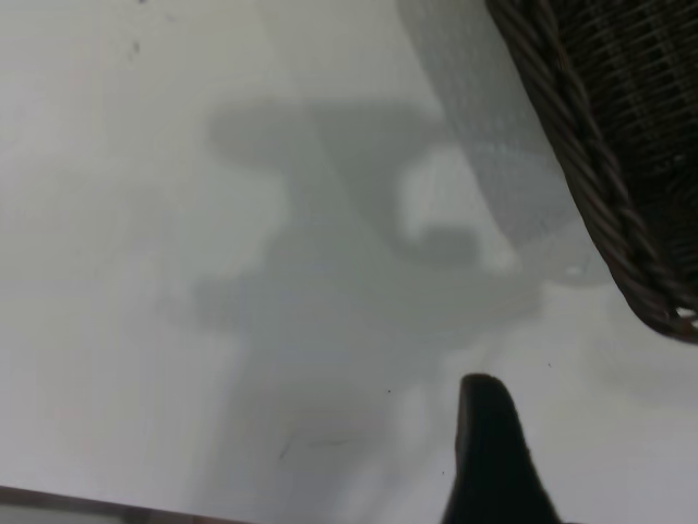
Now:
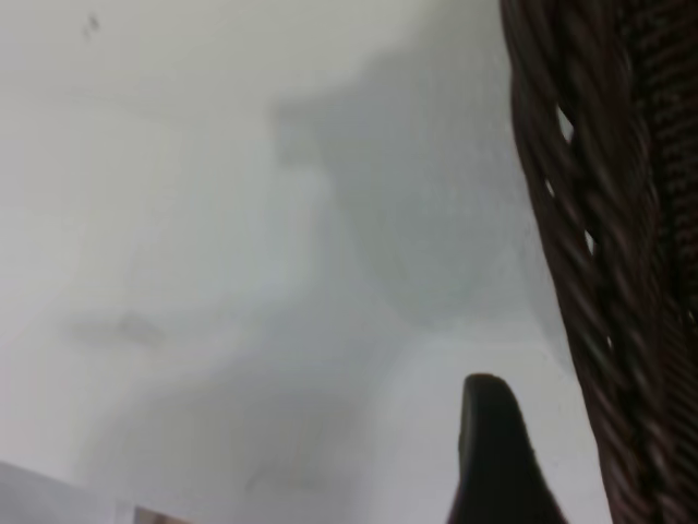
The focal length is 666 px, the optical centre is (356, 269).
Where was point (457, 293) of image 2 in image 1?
[442, 232]
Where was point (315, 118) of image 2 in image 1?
[311, 104]
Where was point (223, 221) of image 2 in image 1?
[244, 202]
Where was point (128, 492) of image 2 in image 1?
[166, 507]
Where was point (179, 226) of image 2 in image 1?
[207, 213]
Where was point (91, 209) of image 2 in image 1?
[130, 210]
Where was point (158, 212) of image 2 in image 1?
[189, 203]
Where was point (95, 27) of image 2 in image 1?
[135, 58]
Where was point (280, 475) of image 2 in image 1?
[314, 450]
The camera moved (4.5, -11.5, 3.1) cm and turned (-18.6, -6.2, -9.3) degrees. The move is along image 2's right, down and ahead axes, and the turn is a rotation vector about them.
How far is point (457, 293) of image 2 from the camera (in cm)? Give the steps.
Same point in image 1: (442, 232)
Lens distortion: small
With the camera's turn undone = (442, 232) rotated by (18.6, 6.2, 9.3) degrees = (550, 23)
Parallax in y = 23 - 293 = -270 px
Pixels from centre = 23 - 269 = -246 px
Depth = (focal length · move down - pixels from centre · move ahead) / parallax = (666 · (-11.5) - (-246) · 3.1) / (-270) = (-7659 - (-762.6)) / (-270) = -6896.4 / (-270) = 25.5 cm
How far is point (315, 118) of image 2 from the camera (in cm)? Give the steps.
Same point in image 1: (311, 104)
Lens distortion: small
With the camera's turn undone = (311, 104) rotated by (18.6, 6.2, 9.3) degrees = (433, -155)
Parallax in y = -155 - 118 = -273 px
Pixels from centre = -155 - 269 = -424 px
Depth = (focal length · move down - pixels from centre · move ahead) / parallax = (666 · (-11.5) - (-424) · 3.1) / (-273) = (-7659 - (-1314.4)) / (-273) = -6344.6 / (-273) = 23.2 cm
